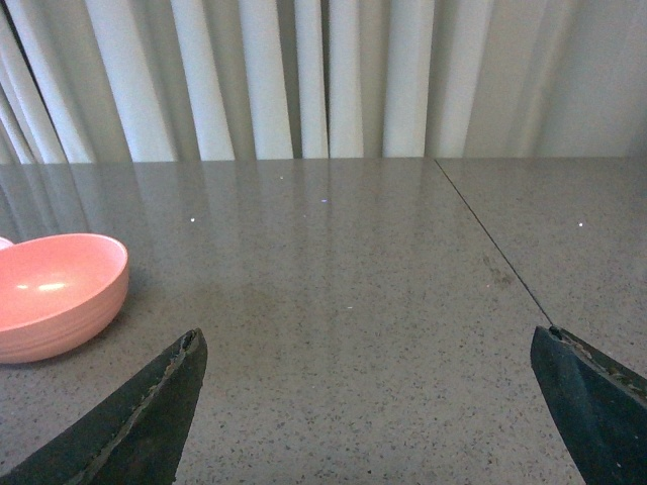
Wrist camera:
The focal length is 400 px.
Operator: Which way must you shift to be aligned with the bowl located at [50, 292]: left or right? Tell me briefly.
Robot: Left, as far as I can tell.
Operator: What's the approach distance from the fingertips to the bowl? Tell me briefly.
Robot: About 21.5 centimetres along the axis.
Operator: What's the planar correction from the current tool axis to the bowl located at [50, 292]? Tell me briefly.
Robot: Move 25.6 centimetres to the left and 14.6 centimetres down.
